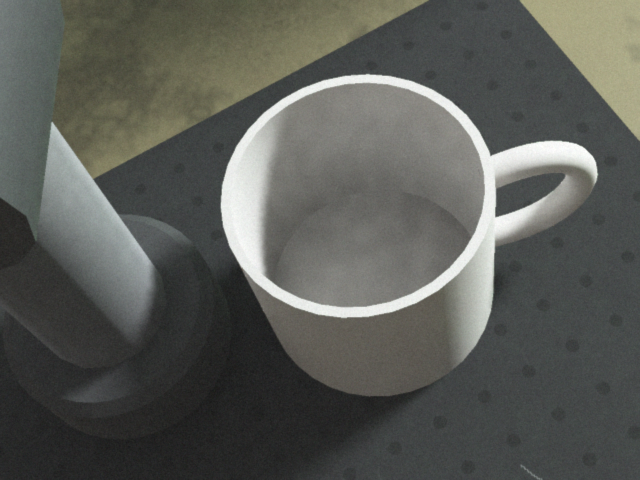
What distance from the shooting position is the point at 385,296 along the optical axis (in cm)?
36.3

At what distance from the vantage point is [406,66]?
16.15 inches

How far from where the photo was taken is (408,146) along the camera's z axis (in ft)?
1.14

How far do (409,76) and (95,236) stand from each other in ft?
0.57

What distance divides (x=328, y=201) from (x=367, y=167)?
0.02 metres

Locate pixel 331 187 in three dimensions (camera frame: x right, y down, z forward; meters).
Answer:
(0.004, -0.020, 0.374)

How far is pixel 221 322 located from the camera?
351 mm

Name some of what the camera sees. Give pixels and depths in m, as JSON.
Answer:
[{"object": "mug", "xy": [381, 227], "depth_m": 0.375}]

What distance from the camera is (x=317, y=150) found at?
34.9cm

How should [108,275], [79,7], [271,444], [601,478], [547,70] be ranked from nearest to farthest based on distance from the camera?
[108,275] < [601,478] < [271,444] < [547,70] < [79,7]

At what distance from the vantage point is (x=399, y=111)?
1.080 feet

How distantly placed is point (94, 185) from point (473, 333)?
0.452ft

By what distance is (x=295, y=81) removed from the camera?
1.361 ft

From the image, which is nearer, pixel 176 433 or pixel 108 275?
pixel 108 275

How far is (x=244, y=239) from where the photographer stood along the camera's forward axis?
0.32 meters

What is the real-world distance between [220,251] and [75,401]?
0.280 ft

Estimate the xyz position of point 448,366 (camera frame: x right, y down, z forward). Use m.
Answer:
(0.044, 0.044, 0.345)

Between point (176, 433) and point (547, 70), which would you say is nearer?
point (176, 433)
